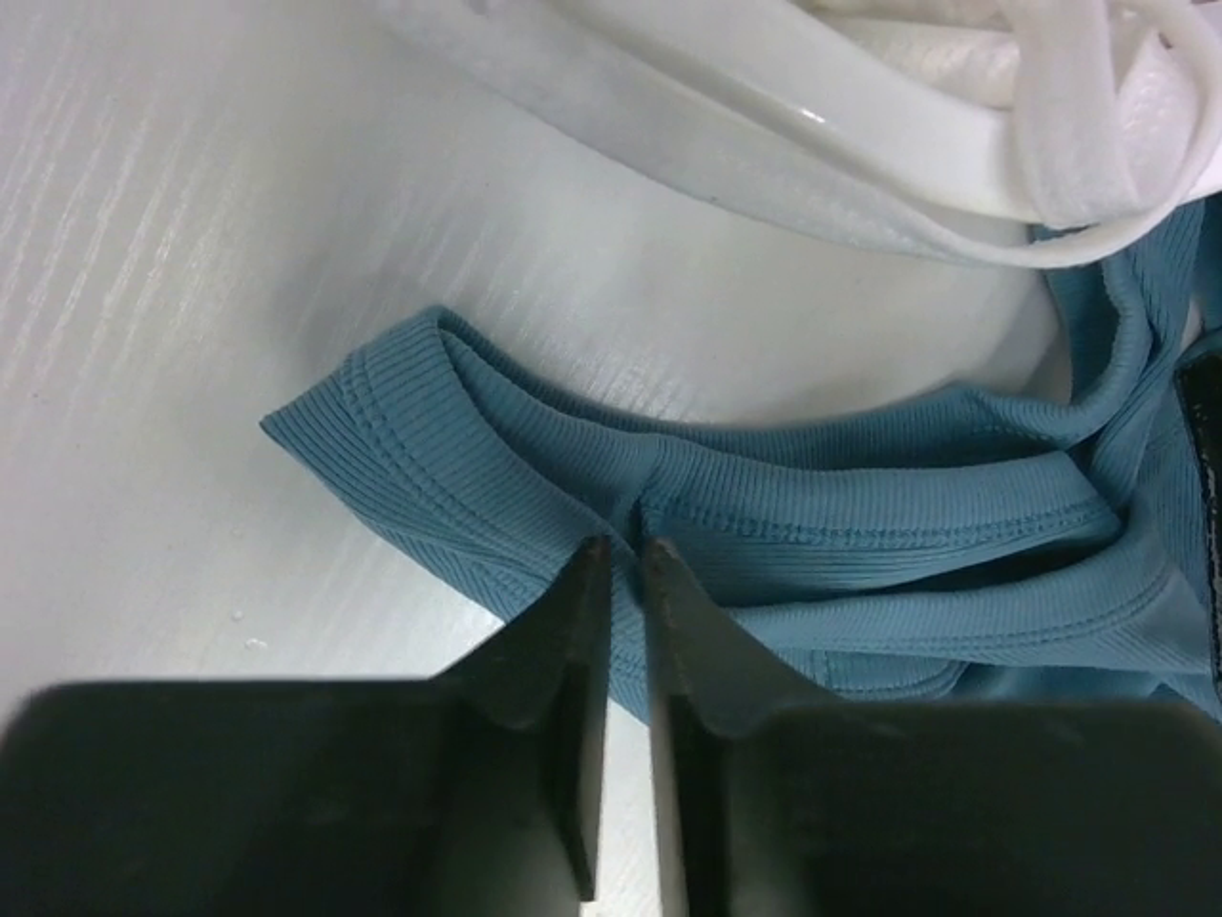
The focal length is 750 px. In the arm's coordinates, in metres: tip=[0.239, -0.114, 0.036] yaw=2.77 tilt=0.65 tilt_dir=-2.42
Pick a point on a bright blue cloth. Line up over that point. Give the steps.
Bright blue cloth: at (957, 543)
Spot straight below the gripper: (611, 537)
Offset right in the picture ≈ 0.075 m
Offset up in the picture ≈ -0.004 m
Picture right, in the arm's axes = (cos(yaw), sin(yaw)) = (cos(2.77), sin(2.77)) = (-0.932, 0.363)
Picture up, in the arm's axes = (-sin(yaw), cos(yaw)) = (-0.363, -0.932)
Move = offset right × picture right + offset up × picture up = 0.075 × (-0.932, 0.363) + (-0.004) × (-0.363, -0.932) = (-0.068, 0.031) m
Goal = tip + move = (0.239, -0.114) + (-0.068, 0.031) = (0.171, -0.083) m
Length of the move = √((-0.068)² + 0.031²) = 0.075 m
Already lined up (within 0.02 m)? 0.075 ≥ 0.02, so no
